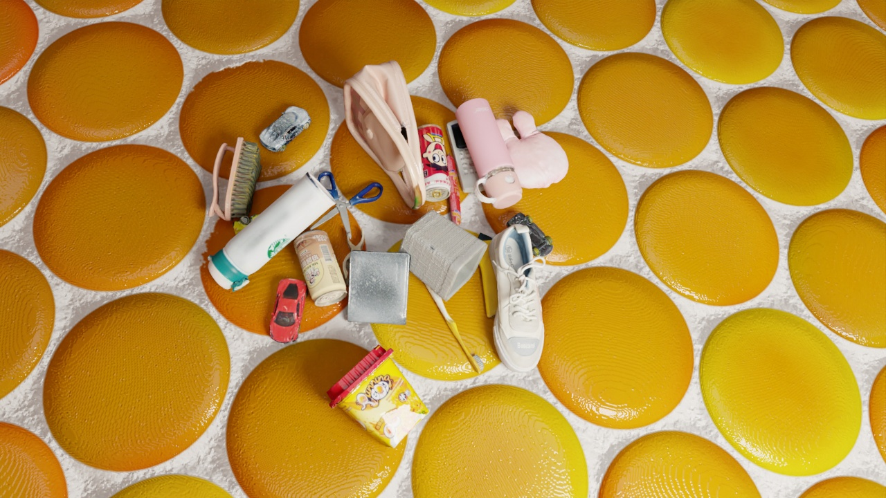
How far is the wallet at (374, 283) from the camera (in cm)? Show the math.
Opposite edges: (378, 251), (378, 323)
Actual size across the line of sight ≈ 11.6 cm
Size in the image = 323 - 251 = 72 px
Focal length ≈ 640 px
Depth = focal length * actual size / size in the image = 640 * 11.6 / 72 = 103.1 cm
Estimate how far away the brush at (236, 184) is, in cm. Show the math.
Opposite edges: (243, 137), (222, 219)
Actual size across the line of sight ≈ 14.4 cm
Size in the image = sqrt((243 - 222)^2 + (219 - 137)^2) = 85 px
Depth = focal length * actual size / size in the image = 640 * 14.4 / 85 = 108.4 cm
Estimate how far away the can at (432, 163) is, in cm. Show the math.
Opposite edges: (430, 124), (439, 201)
Actual size across the line of sight ≈ 14.0 cm
Size in the image = sqrt((439 - 430)^2 + (201 - 124)^2) = 78 px
Depth = focal length * actual size / size in the image = 640 * 14.0 / 78 = 114.9 cm
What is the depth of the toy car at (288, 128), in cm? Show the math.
Opposite edges: (266, 148), (305, 110)
Actual size across the line of sight ≈ 10.0 cm
Size in the image = sqrt((305 - 266)^2 + (148 - 110)^2) = 54 px
Depth = focal length * actual size / size in the image = 640 * 10.0 / 54 = 118.5 cm
